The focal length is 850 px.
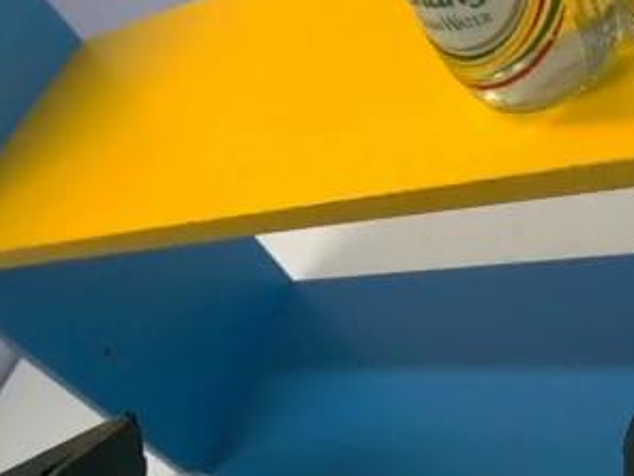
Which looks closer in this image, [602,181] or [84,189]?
[602,181]

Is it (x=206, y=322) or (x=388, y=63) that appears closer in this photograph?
(x=388, y=63)

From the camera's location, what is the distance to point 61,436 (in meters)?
0.807

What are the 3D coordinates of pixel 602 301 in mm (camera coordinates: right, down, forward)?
(191, 42, 546)

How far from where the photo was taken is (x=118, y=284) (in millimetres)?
613

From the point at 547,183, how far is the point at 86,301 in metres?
0.405

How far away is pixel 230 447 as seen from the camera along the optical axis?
65.3 centimetres

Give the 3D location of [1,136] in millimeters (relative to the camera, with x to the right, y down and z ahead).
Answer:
(-194, -61, 555)

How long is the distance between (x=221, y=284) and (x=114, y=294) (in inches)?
4.02

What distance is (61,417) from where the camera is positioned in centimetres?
83.0

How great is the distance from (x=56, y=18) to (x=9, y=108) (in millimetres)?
73

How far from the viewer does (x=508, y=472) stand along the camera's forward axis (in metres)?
0.499

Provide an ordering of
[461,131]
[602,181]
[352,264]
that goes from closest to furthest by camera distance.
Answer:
[602,181] → [461,131] → [352,264]

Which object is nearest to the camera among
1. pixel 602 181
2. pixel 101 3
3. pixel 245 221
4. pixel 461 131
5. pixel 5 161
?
pixel 602 181

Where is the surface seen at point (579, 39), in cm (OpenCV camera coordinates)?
(8.1, -6.1, 26.0)

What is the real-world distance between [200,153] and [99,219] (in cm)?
5.8

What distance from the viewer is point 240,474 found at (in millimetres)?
627

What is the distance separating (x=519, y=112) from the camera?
279 mm

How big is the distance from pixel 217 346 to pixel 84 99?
0.769ft

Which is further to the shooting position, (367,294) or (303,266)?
(303,266)

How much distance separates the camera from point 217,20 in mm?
489

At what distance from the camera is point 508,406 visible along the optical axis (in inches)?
20.92

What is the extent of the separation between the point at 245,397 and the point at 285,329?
0.223 feet
